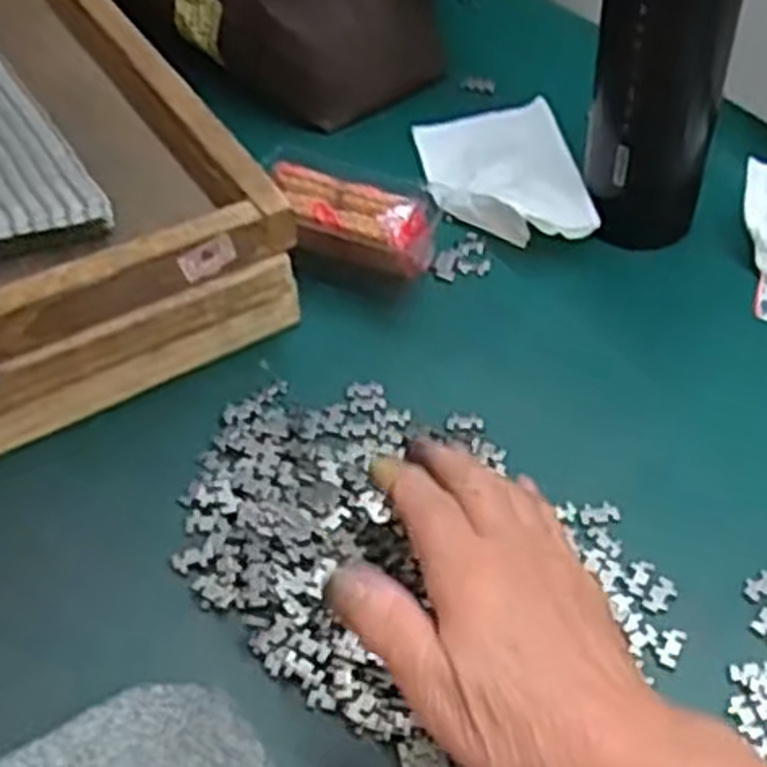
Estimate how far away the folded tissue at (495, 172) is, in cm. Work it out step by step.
Opposite edges: (433, 197), (576, 164)
Real span ≈ 8.2 cm
Span in the image = √((576 − 433)² + (197 − 164)²) = 147 px
Focal length ≈ 1010 px
Distance = focal length × real span / span in the image = 1010 × 8.2 / 147 = 56.3 cm
